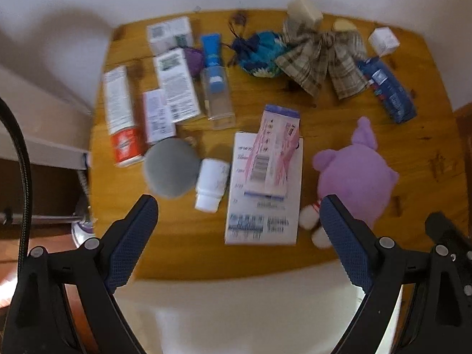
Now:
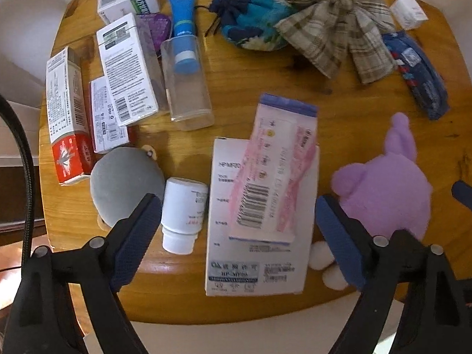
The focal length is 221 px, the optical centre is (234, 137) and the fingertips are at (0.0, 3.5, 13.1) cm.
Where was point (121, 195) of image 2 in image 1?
[168, 170]
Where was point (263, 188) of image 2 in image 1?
[265, 160]
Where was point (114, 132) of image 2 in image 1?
[164, 128]
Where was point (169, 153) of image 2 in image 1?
[203, 143]
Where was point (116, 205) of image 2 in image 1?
[163, 178]
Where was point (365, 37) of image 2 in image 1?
[341, 65]
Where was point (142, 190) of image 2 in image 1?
[185, 166]
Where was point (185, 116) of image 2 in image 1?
[216, 118]
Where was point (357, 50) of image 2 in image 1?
[335, 75]
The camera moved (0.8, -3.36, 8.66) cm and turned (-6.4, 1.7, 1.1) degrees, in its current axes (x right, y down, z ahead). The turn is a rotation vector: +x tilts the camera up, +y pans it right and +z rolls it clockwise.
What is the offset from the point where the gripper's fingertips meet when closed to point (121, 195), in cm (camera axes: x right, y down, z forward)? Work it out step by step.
Same point in image 1: (168, 170)
Lens distortion: too large to triangulate
Estimated depth: about 14.3 cm
Right of the camera: about -8.3 cm
Down from the camera: about 4.2 cm
From the fingertips = (right, down, depth) - fingertips = (-8.3, 4.2, 14.3) - (0.0, 3.5, 13.1) = (-8.3, 0.7, 1.2) cm
Would closing now pinch that exact spot? no
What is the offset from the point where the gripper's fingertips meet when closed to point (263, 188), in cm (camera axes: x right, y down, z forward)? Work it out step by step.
Same point in image 1: (265, 160)
Lens distortion: small
With the camera's turn undone = (265, 160) rotated by (6.4, -1.7, -1.1) degrees = (258, 135)
Shift in y = 135 - 188 = -53 px
Pixels from centre = 135 - 137 = -2 px
Depth = (focal length * move down - pixels from centre * move ahead) / shift = (221 * (-3.36) - (-2) * 8.66) / (-53) = (-742.56 - (-17.32)) / (-53) = -725.24 / (-53) = 13.7 cm
Right of the camera = (x - centre x) * depth / focal length = (263 - 234) * 13.7 / 221 = 1.8 cm
Down from the camera = (y - centre y) * depth / focal length = (188 - 137) * 13.7 / 221 = 3.2 cm
From the fingertips = (right, down, depth) - fingertips = (1.8, 3.2, 13.7) - (0.0, 3.5, 13.1) = (1.8, -0.3, 0.6) cm
Would closing now pinch that exact spot? maybe
